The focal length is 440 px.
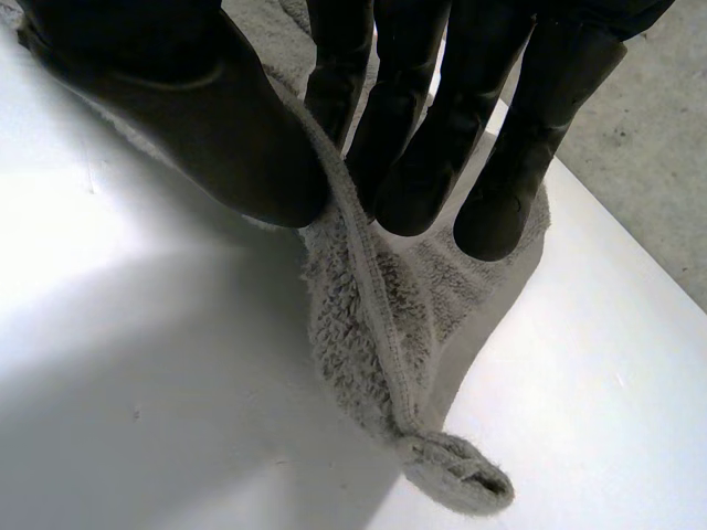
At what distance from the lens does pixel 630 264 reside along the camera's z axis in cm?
52.5

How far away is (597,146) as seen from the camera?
0.60 meters

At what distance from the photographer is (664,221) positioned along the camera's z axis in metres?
0.57

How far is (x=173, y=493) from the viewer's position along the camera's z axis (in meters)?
0.13

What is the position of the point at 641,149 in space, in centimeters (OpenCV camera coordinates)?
(38.4, -14.7, 56.7)

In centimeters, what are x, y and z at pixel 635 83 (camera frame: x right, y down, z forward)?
(36.8, -22.9, 55.4)

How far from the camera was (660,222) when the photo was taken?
57.3 cm

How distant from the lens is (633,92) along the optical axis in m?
0.56

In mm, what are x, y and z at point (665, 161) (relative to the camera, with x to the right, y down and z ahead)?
(406, -128, 554)

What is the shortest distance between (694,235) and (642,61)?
232 mm

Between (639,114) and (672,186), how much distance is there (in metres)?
0.10

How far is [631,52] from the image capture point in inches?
21.58

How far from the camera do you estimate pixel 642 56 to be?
543mm

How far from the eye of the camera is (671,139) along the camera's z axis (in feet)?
1.79
